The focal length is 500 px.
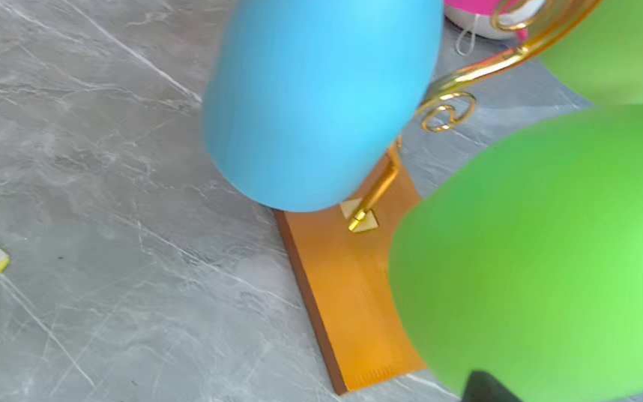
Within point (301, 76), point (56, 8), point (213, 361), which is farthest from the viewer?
point (56, 8)

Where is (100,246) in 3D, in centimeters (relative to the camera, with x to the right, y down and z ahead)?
(-16.1, 3.1, 35.1)

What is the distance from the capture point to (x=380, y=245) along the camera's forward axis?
41.0 centimetres

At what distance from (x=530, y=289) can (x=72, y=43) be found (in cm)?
41.2

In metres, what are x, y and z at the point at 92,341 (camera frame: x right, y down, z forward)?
(-0.151, 0.086, 0.325)

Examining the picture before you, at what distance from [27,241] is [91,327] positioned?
7.4 cm

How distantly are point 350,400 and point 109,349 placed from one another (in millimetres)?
164

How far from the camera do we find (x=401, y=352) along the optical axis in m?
0.379

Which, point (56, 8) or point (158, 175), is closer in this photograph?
point (158, 175)

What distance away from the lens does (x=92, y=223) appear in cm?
35.5

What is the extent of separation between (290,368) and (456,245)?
0.223 meters

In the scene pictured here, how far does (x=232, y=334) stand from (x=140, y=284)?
0.072m

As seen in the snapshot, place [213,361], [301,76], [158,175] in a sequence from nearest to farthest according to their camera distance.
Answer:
[301,76] < [213,361] < [158,175]

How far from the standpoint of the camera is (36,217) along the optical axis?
0.342 m

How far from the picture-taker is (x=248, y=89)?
17.2cm

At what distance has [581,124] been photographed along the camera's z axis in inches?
6.22

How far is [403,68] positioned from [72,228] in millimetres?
283

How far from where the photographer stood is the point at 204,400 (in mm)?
337

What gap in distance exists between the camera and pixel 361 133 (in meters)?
0.176

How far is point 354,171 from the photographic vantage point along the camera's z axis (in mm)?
195

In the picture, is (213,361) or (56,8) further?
(56,8)

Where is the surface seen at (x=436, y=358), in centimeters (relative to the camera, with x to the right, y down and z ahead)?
(3.6, 4.8, 19.2)
